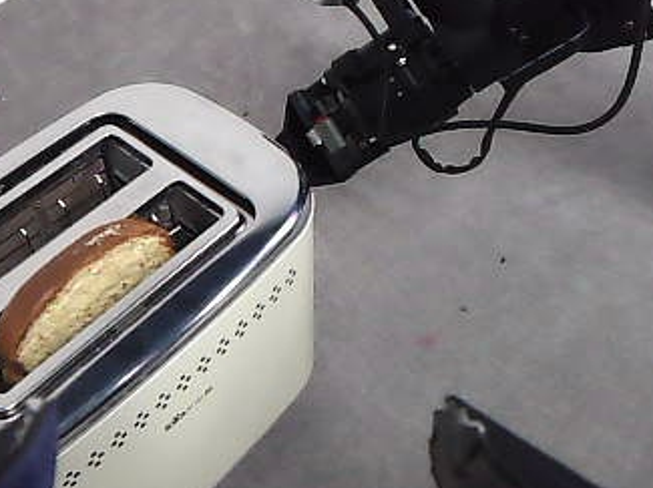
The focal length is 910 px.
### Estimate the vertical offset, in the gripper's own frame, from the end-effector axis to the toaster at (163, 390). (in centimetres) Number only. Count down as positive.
13.6

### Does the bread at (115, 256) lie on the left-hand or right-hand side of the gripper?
left

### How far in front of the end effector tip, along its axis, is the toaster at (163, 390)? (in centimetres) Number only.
25.2

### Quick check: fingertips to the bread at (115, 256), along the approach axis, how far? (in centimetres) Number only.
27.8

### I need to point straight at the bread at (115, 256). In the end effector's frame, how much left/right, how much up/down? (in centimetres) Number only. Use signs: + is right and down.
(-6.1, 8.0)

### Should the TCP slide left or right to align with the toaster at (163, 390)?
left

